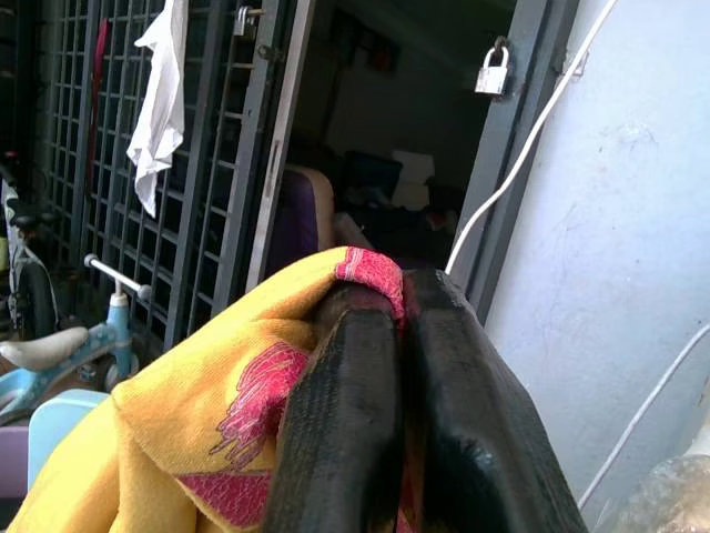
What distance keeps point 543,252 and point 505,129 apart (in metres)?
0.214

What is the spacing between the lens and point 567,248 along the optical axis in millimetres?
739

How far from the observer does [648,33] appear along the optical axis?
0.656m

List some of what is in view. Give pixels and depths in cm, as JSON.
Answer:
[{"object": "padlock", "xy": [492, 72], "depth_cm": 71.6}]

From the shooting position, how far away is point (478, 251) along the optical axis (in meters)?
0.773

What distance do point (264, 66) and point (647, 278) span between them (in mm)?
997

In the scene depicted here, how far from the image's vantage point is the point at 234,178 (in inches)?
49.92

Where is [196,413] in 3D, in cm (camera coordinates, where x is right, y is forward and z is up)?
(-2.7, 7.7, -2.6)

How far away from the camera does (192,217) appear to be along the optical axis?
4.486 ft

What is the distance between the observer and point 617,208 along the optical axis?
691 mm

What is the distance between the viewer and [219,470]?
7.5 cm

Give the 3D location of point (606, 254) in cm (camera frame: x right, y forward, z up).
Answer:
(39.0, 70.5, 1.0)

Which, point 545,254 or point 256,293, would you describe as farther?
point 545,254

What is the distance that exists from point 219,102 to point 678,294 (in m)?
1.194

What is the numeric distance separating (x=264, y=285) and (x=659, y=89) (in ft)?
2.498

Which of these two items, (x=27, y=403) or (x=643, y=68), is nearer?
(x=643, y=68)

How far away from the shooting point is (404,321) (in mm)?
81

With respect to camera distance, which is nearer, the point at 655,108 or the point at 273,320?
the point at 273,320
